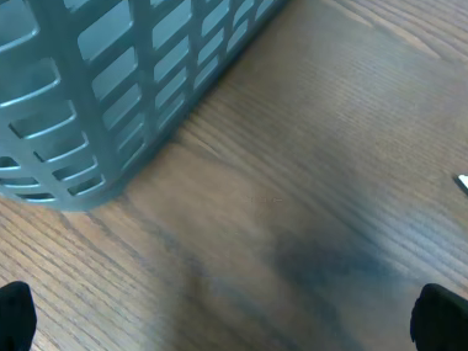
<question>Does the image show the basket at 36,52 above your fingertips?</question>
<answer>yep</answer>
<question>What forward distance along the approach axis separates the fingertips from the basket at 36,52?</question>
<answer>roughly 0.040m</answer>
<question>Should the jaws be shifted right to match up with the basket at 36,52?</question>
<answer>nope</answer>
